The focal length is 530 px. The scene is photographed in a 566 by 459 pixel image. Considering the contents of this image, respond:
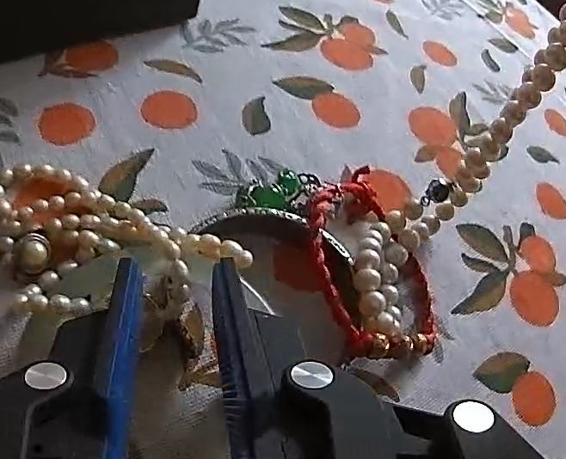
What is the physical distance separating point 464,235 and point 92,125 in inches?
5.82

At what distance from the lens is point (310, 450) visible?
0.074 m

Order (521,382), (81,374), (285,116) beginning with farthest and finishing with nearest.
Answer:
(285,116), (521,382), (81,374)

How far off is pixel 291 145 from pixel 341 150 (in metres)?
0.021

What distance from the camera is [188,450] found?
130mm

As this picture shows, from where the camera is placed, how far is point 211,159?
186mm

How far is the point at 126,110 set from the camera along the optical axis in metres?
0.187

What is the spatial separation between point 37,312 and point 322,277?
79mm

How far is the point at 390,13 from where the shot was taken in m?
0.282

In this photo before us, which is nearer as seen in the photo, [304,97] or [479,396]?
[479,396]

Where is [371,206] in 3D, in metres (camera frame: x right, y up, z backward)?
(0.032, 0.008, -0.190)

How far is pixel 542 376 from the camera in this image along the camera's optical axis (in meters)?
0.176

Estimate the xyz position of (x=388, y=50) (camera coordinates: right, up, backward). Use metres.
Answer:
(0.057, 0.090, -0.259)

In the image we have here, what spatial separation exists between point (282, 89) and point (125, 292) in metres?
0.138

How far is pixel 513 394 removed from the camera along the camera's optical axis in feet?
0.552

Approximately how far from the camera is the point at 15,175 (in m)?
0.156

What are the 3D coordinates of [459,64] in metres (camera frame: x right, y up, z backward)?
(0.101, 0.087, -0.273)

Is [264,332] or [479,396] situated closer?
[264,332]

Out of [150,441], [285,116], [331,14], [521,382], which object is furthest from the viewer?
[331,14]

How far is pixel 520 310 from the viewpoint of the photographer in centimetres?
18.9

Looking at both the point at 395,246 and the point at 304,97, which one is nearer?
the point at 395,246

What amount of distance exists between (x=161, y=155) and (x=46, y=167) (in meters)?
0.041

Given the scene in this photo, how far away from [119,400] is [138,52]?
6.60 inches
